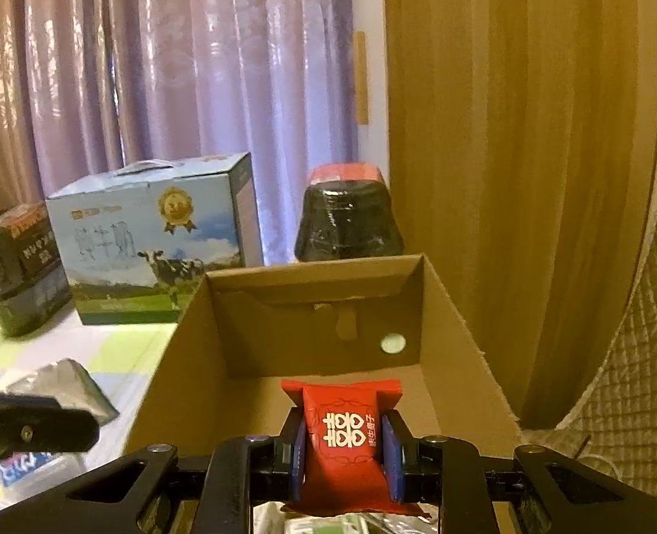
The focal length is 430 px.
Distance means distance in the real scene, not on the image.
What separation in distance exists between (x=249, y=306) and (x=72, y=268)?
31.5 centimetres

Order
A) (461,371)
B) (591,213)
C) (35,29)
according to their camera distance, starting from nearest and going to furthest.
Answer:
1. (461,371)
2. (591,213)
3. (35,29)

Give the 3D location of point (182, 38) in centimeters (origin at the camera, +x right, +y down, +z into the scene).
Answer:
(-49.8, -79.4, 131.3)

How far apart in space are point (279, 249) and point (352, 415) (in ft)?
4.82

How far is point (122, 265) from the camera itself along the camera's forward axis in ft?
1.79

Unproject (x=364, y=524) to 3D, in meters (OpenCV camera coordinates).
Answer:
(0.023, 0.171, 0.257)

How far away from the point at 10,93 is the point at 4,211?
475mm

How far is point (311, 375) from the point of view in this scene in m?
0.46

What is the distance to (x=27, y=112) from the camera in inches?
52.94

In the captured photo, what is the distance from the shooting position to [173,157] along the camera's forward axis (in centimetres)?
146.0

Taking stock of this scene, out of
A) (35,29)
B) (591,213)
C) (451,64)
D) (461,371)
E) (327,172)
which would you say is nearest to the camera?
(461,371)

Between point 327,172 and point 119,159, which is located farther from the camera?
point 119,159

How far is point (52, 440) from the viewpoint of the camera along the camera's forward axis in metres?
0.13

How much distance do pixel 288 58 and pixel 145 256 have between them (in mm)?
1021

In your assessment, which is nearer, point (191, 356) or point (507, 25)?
point (191, 356)

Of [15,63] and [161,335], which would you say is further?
[15,63]

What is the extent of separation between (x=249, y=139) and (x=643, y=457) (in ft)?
4.57

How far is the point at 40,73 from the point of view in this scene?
1.29 m

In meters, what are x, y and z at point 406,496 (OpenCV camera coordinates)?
(0.018, 0.053, 0.092)

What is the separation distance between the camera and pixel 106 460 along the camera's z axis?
35.7 centimetres

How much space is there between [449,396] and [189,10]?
1.48 metres

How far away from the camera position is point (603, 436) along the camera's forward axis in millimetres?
661

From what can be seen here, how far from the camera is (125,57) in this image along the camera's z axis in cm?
129.0
